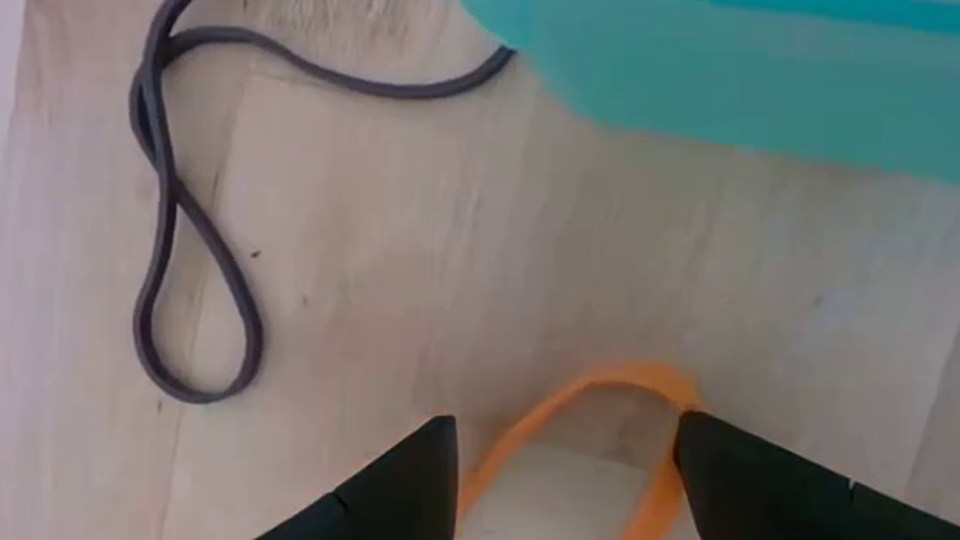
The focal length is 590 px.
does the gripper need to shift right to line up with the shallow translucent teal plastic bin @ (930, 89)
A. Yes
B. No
A
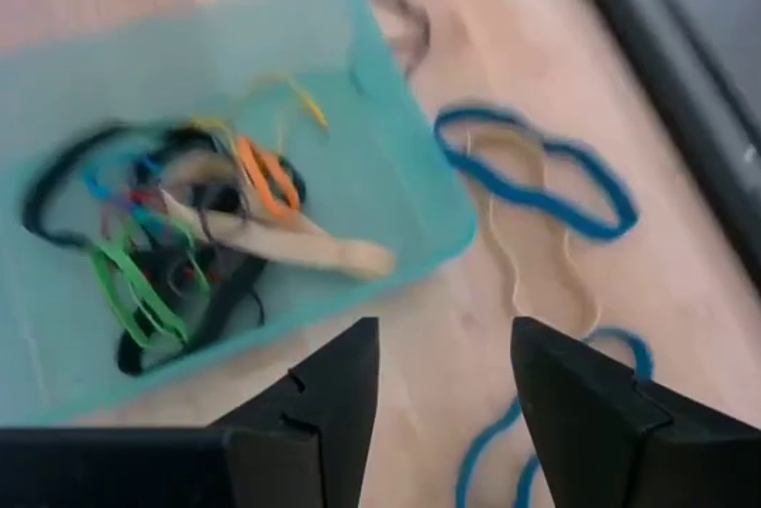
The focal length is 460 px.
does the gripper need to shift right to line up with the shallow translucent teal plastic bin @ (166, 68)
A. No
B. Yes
A
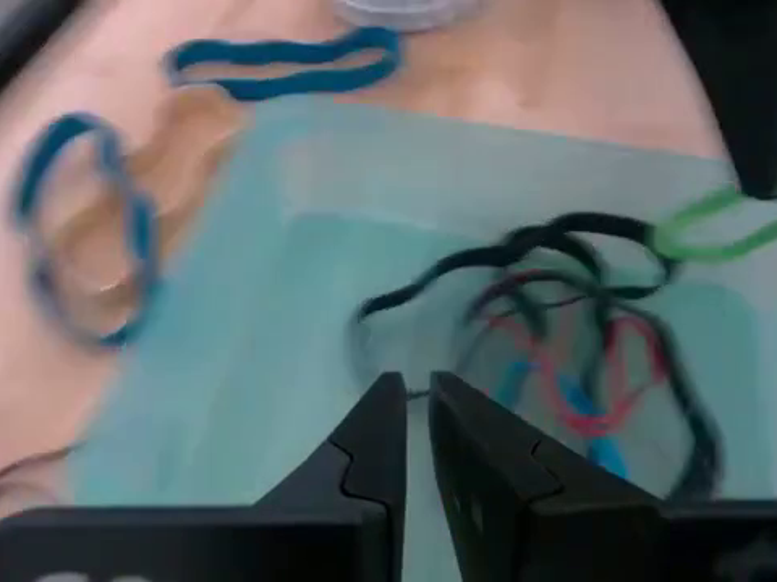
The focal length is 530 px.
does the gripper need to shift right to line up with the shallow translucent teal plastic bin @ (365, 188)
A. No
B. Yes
A
